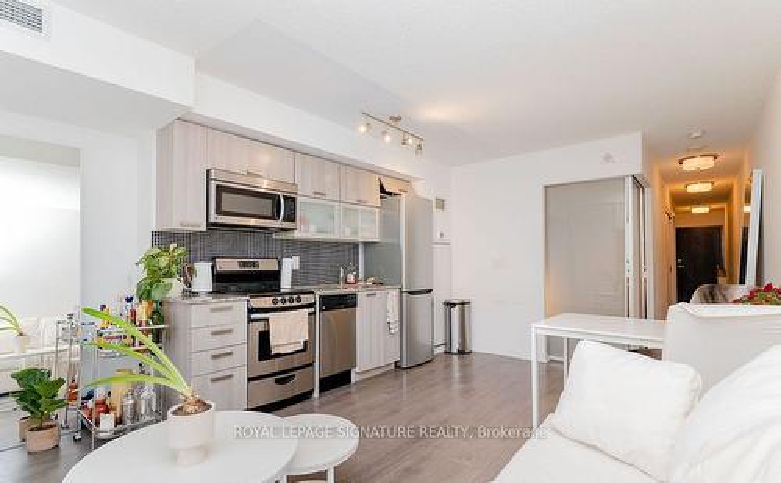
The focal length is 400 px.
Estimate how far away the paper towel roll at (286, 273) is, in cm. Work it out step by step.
Opposite edges: (287, 257), (285, 289)
Actual span ≈ 30.7 cm
Span in pixels = √((287 − 285)² + (289 − 257)²) = 32 px
Distance = focal length × actual span ÷ span in pixels = 400 × 30.7 ÷ 32 = 383.8 cm
